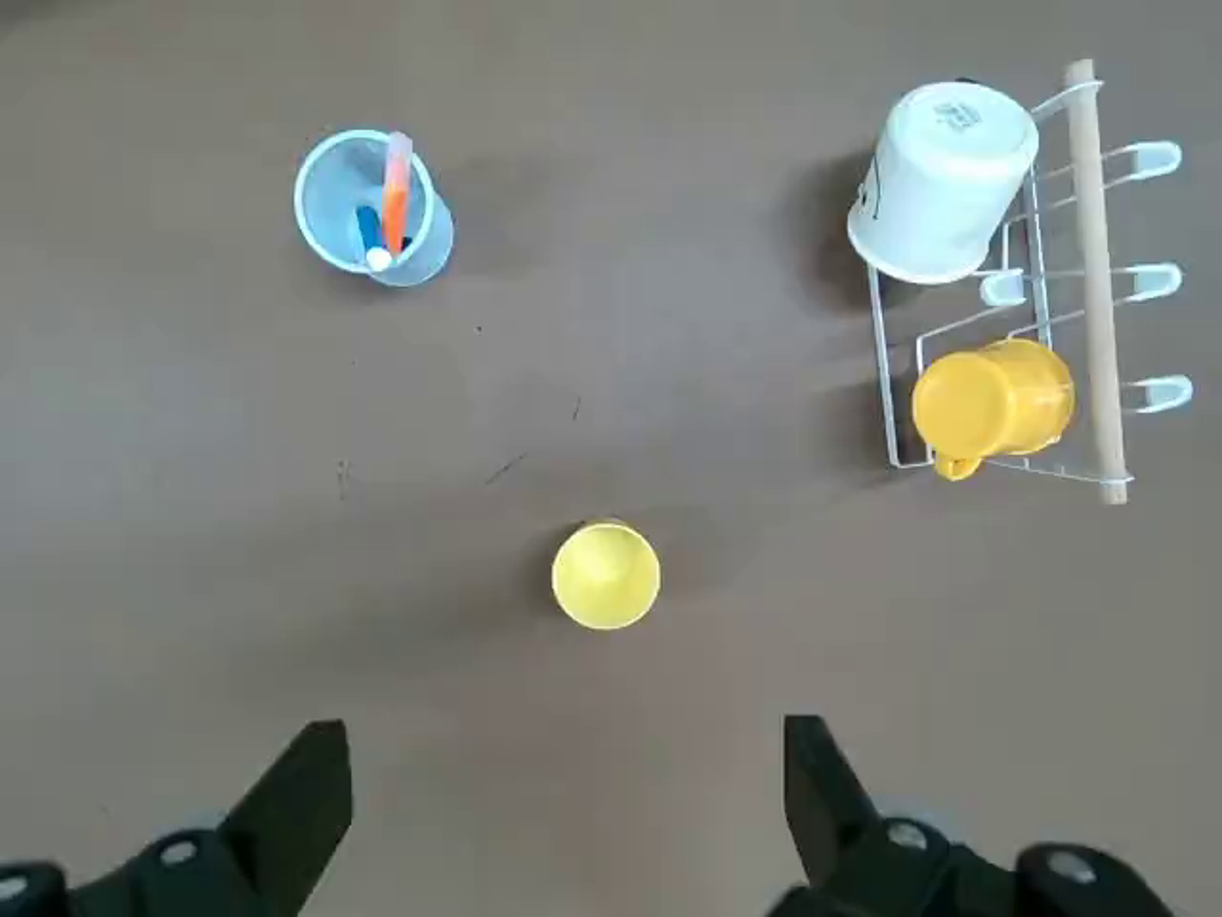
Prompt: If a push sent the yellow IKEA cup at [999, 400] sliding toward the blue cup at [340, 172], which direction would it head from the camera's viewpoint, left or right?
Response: left

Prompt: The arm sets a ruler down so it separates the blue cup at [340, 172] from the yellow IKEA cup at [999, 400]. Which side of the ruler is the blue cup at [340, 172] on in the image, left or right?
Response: left

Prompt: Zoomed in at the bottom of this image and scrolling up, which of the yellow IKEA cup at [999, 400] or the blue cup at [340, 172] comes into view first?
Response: the yellow IKEA cup

